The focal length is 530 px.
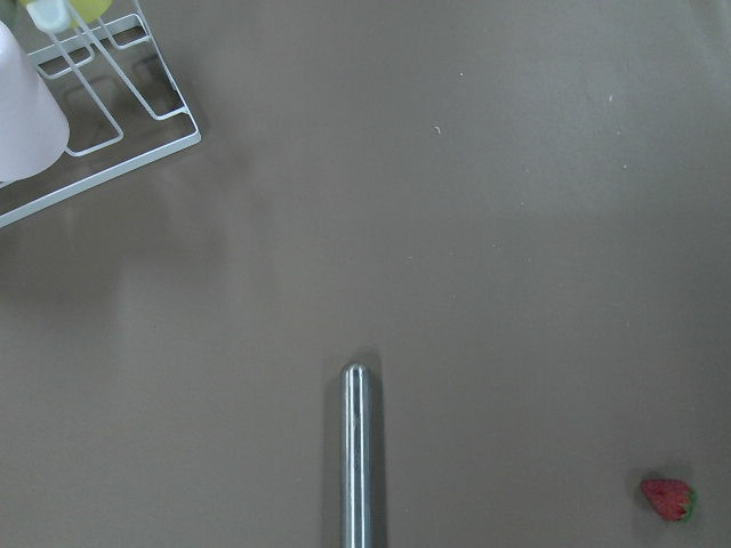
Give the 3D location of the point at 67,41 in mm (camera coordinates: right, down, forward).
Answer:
(-258, -204, 457)

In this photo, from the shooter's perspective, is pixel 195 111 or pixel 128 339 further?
pixel 195 111

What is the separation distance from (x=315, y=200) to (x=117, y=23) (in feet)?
0.76

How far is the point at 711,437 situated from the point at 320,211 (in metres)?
0.38

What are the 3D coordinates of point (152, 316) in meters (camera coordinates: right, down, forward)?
(-0.168, 0.031, 0.419)

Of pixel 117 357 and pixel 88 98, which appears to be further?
pixel 88 98

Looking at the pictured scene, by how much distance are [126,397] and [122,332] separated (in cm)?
5.0

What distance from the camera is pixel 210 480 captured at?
1.292 feet

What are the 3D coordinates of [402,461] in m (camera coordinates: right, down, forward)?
(0.028, 0.142, 0.410)

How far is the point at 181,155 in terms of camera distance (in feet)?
1.49

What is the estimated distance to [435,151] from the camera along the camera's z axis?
0.48 metres

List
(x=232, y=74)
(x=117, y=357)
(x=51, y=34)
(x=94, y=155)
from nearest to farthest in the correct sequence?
(x=51, y=34), (x=117, y=357), (x=94, y=155), (x=232, y=74)

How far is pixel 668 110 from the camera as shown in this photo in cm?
51.3

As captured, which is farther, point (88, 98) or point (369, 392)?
point (88, 98)

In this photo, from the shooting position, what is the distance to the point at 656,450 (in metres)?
0.43

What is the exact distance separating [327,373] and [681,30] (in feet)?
1.63

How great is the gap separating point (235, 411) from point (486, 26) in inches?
16.67

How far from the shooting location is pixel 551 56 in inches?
20.30

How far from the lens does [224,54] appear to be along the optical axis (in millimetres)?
482

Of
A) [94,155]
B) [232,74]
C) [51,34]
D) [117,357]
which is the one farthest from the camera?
[232,74]

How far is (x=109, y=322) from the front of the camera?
0.41 metres

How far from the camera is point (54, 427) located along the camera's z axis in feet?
1.29

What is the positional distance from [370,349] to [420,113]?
0.22m
